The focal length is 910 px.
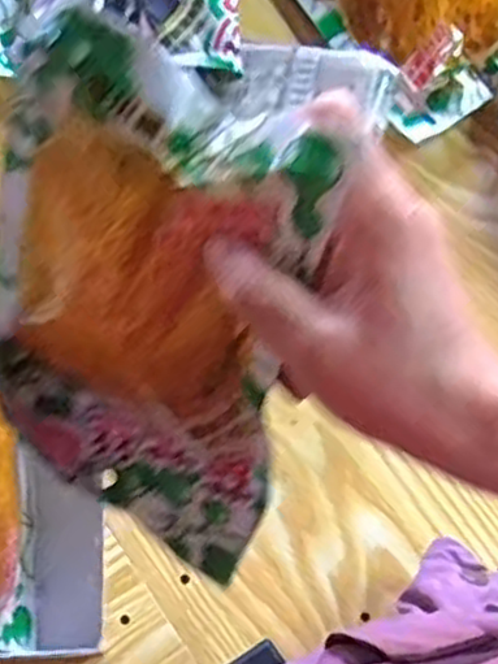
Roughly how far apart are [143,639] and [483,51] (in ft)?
1.436

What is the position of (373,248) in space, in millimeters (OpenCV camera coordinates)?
(39, -26, 297)

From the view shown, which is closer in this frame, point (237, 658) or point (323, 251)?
point (323, 251)

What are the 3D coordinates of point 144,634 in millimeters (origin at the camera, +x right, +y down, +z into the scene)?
(-59, 173, 503)

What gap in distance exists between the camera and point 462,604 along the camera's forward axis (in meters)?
0.441

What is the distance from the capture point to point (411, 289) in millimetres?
300

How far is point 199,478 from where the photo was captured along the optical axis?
0.400 m

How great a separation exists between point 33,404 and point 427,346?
0.663ft

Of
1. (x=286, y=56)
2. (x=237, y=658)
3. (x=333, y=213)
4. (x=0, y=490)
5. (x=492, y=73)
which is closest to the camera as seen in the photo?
(x=333, y=213)

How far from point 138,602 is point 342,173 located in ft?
1.024

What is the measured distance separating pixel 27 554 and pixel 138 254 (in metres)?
0.242

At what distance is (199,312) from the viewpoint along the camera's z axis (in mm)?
333

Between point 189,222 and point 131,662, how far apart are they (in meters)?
0.288

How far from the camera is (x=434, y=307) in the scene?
304mm

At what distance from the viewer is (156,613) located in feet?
1.666

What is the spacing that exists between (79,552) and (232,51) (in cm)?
32.1

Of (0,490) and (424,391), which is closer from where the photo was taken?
(424,391)

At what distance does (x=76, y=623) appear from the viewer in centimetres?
50.2

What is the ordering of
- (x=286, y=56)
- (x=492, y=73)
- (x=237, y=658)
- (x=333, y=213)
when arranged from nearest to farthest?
(x=333, y=213) → (x=237, y=658) → (x=286, y=56) → (x=492, y=73)

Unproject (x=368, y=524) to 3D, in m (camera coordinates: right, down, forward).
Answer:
(0.070, 0.114, 0.535)

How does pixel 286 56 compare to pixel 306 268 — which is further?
pixel 286 56

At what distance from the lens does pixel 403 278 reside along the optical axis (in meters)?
0.299

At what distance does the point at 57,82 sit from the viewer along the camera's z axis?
0.328 metres
